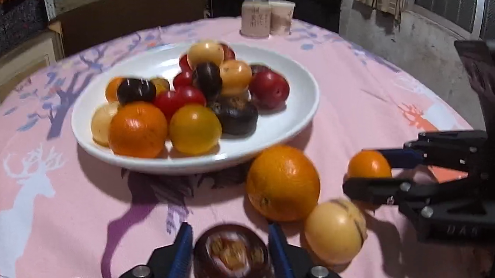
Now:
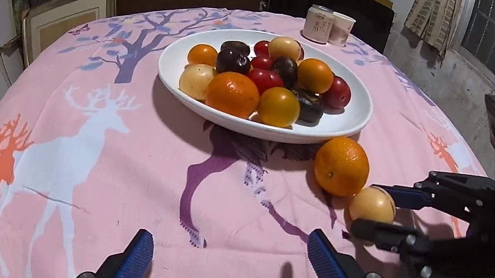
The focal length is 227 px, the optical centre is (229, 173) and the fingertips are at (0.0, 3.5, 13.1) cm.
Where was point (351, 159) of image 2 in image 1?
[286, 176]
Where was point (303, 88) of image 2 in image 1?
[227, 96]
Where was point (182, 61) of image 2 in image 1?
[99, 102]
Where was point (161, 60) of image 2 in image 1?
[75, 108]
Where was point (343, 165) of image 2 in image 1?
[276, 186]
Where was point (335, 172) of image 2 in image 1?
[269, 197]
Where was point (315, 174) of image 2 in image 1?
[250, 201]
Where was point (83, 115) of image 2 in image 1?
[17, 183]
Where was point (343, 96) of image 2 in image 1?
[278, 90]
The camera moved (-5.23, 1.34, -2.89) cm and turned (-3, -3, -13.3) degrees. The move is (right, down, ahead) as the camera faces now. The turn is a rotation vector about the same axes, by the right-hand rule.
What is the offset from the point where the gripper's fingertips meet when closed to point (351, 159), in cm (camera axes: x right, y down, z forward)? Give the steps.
In image 1: (286, 176)
Lens distortion: too large to triangulate
Depth ≈ 15.0 cm
Right of the camera ≈ 8.9 cm
Down from the camera ≈ -1.0 cm
From the fingertips = (right, down, depth) - fingertips = (8.9, -1.0, 15.0) - (0.0, 3.5, 13.1) = (8.9, -4.5, 1.9) cm
Would the fingertips close on that exact spot? no
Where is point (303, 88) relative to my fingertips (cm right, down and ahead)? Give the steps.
In image 1: (227, 96)
Lens distortion: too large to triangulate
Depth ≈ 22.0 cm
Right of the camera ≈ 7.8 cm
Down from the camera ≈ -9.0 cm
From the fingertips = (right, down, depth) - fingertips = (7.8, -9.0, 22.0) - (0.0, 3.5, 13.1) = (7.8, -12.5, 8.9) cm
Would the fingertips close on that exact spot? no
